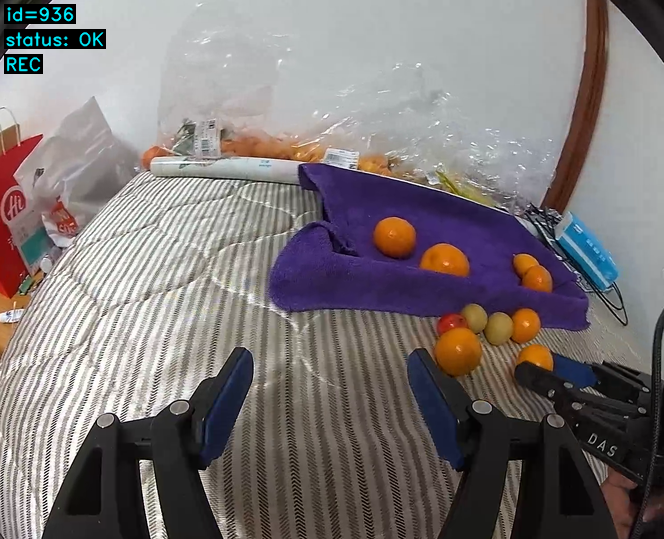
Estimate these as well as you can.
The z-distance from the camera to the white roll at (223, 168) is 13 in.
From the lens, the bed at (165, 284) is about 7 in away.
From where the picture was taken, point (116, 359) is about 5 in away.
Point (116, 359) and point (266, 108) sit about 16 in from each other.
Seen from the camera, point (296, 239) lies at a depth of 8 in.
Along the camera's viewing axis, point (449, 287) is 8 in out.
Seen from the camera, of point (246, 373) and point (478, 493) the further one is point (246, 373).
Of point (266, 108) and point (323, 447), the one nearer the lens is point (323, 447).
